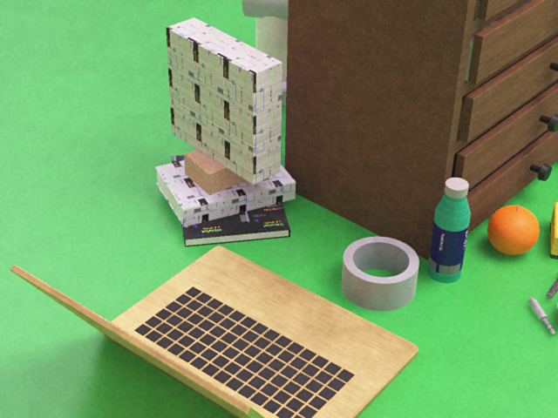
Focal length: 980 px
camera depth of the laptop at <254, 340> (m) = 1.23
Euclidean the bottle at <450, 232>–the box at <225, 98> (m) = 0.36
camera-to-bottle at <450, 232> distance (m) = 1.30
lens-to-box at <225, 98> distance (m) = 1.36
